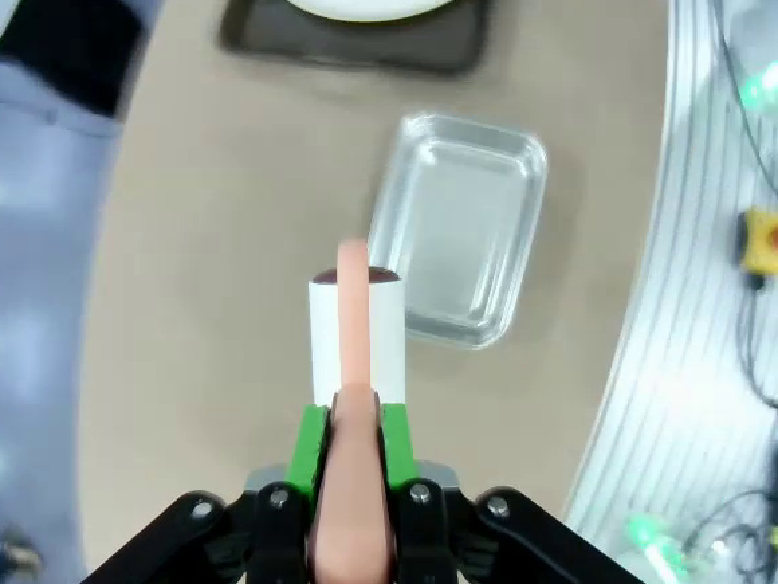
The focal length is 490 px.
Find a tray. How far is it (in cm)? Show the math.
Pixel: (460, 199)
Endpoints: (428, 336), (477, 123)
Size in pixels = √((477 − 428)² + (336 − 123)²) = 219 px
Physical size ≈ 18.8 cm
Distance = focal length × physical size / size in pixels = 490 × 18.8 / 219 = 42.1 cm
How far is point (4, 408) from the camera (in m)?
1.785
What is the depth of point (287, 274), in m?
0.487
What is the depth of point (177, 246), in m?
0.516
